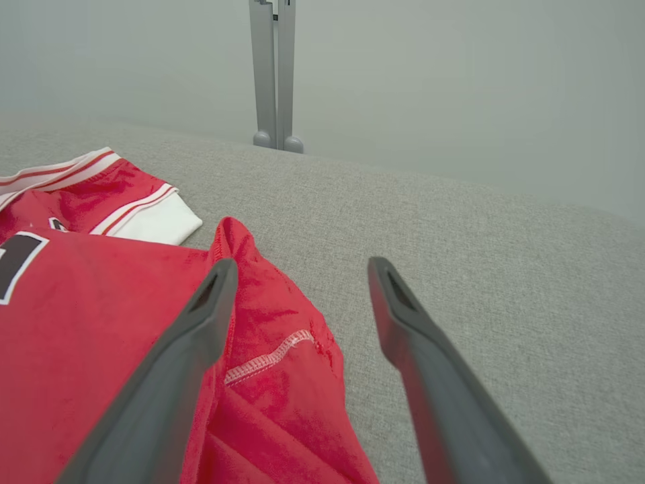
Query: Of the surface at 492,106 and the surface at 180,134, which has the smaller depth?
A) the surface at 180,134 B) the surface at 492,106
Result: A
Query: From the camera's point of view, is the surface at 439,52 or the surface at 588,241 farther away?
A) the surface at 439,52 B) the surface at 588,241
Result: A
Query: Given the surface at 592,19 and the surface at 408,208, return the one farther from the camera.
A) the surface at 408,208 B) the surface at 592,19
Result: B
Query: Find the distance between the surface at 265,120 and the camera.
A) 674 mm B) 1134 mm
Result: A
